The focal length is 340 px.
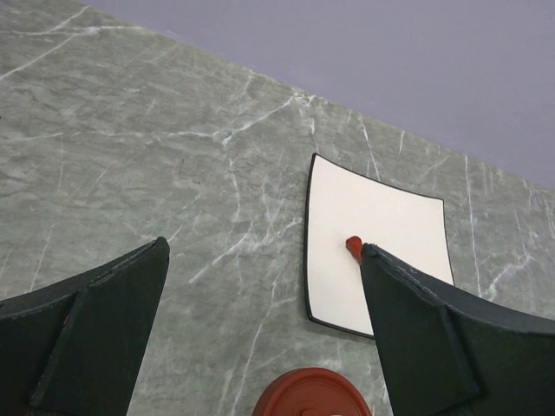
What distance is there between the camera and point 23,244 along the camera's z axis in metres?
0.275

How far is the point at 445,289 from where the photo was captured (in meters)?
0.092

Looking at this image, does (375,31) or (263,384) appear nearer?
(263,384)

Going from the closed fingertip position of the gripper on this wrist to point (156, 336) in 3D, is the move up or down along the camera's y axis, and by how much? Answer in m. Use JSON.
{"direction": "down", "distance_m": 0.088}

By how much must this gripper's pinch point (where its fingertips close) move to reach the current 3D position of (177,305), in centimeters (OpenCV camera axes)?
(-8.2, 6.7, 15.1)

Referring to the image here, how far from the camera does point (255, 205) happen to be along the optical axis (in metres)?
0.387

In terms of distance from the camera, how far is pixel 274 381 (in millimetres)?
294

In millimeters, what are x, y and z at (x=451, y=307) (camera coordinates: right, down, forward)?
(41, 23, 78)

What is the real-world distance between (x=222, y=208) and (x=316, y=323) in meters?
0.155

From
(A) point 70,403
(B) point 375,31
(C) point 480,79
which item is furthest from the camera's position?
(C) point 480,79

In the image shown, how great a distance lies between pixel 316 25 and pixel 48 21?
332mm

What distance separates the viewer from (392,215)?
0.449 meters

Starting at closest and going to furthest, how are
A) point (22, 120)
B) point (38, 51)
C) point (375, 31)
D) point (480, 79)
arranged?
1. point (22, 120)
2. point (38, 51)
3. point (375, 31)
4. point (480, 79)

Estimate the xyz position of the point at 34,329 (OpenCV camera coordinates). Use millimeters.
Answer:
(-50, 25, 69)

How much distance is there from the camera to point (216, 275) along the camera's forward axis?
12.94 inches

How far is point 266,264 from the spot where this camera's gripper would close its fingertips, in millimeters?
210

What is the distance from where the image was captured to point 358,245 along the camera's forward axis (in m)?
0.388

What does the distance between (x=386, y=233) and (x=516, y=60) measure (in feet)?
1.082

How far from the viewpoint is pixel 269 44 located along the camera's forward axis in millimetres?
486

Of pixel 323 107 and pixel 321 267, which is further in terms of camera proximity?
pixel 323 107

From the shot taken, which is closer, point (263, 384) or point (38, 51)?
point (263, 384)

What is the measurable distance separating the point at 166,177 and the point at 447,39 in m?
0.423

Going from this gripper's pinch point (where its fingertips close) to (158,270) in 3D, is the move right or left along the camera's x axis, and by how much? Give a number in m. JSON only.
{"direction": "left", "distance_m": 0.042}

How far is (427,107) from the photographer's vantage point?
568 millimetres

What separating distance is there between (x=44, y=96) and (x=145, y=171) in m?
0.129

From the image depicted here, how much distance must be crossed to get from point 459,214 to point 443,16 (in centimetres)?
28.9

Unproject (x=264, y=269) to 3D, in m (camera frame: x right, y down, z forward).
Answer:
(-0.013, 0.061, 0.352)
